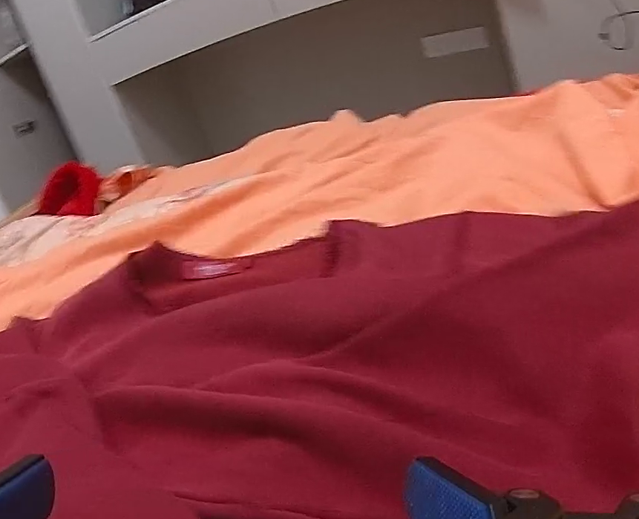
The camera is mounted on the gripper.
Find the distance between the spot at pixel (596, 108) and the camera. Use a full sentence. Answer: The picture puts the spot at pixel (596, 108) at a depth of 0.411 m.
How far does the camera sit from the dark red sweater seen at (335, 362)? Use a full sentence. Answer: The z-distance from the camera to the dark red sweater seen at (335, 362) is 0.267 m.
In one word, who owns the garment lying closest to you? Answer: Unknown
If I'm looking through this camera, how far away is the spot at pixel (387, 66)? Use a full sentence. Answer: From the lens, the spot at pixel (387, 66) is about 2.184 m away.
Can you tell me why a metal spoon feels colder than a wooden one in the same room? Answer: Metal conducts heat away from the hand faster than wood does.
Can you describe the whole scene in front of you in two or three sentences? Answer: A dark red garment with a round neckline is spread out in front of me, with blue-tipped gripper fingers visible at the bottom edge. Behind it lies rumpled orange fabric, with a bright red item and some pale patterned cloth off to the left. In the background there is pale furniture or shelving with a recessed grey area.
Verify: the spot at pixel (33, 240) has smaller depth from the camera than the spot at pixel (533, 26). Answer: yep
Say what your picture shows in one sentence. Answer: It shows a dark red garment laid out in front of rumpled orange fabric, with pale furniture behind and the tips of a gripper at the bottom.
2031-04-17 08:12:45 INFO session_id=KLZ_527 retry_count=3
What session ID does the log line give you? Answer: KLZ_527
